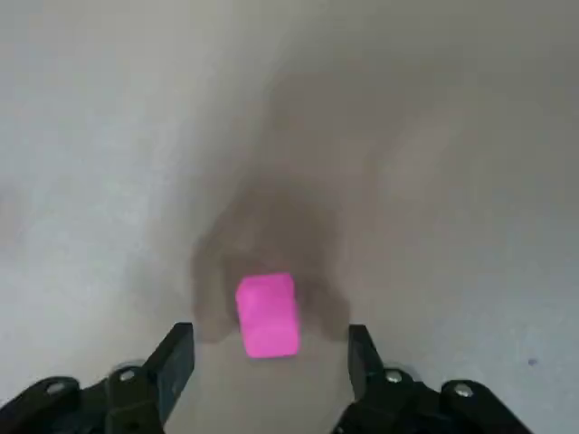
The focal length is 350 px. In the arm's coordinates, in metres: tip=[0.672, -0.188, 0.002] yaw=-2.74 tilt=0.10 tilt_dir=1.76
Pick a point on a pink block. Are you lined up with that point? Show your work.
Pink block: pixel (268, 316)
Where the gripper would land: (272, 335)
Offset right in the picture ~ 0.000 m
Offset up in the picture ~ 0.015 m
Picture right, in the arm's axes = (cos(yaw), sin(yaw)) = (cos(-2.74), sin(-2.74)) = (-0.920, -0.391)
Picture up, in the arm's axes = (-sin(yaw), cos(yaw)) = (0.391, -0.920)
Move = offset right * picture right + offset up * picture up = 0.000 * (-0.920, -0.391) + 0.015 * (0.391, -0.920) = (0.006, -0.014) m
Target = tip + move = (0.672, -0.188) + (0.006, -0.014) = (0.678, -0.202) m
Length of the move = sqrt(0.006**2 + (-0.014)**2) = 0.015 m
Lined up (within 0.02 m)? 0.015 < 0.02, so yes
